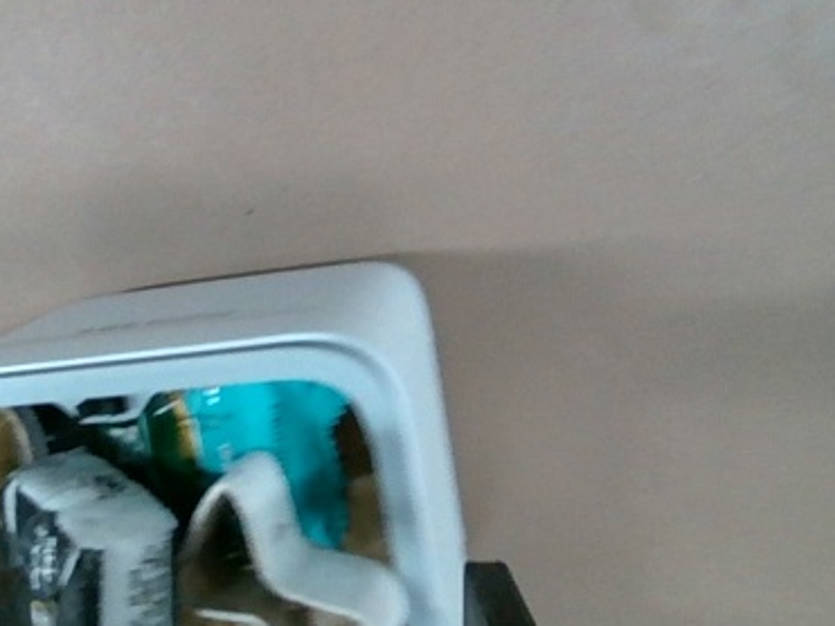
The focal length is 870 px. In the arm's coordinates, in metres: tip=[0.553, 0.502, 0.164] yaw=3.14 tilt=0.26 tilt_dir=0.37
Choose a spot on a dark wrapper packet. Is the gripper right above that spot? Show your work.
Dark wrapper packet: pixel (91, 539)
Spot straight below the gripper: (297, 497)
Offset right in the image ≈ -0.045 m
Offset up in the image ≈ -0.008 m
Image right, in the arm's axes = (cos(yaw), sin(yaw)) = (cos(3.14), sin(3.14)) = (-1.000, 0.002)
Image up, in the arm's axes = (-sin(yaw), cos(yaw)) = (-0.002, -1.000)
Move = offset right · image right + offset up · image up = -0.045 · (-1.000, 0.002) + (-0.008) · (-0.002, -1.000) = (0.045, 0.008) m
New position = tip + move = (0.553, 0.502) + (0.045, 0.008) = (0.598, 0.510) m
Distance to move = √(0.045² + 0.008²) = 0.046 m
Lined up (within 0.02 m)? 0.046 ≥ 0.02, so no
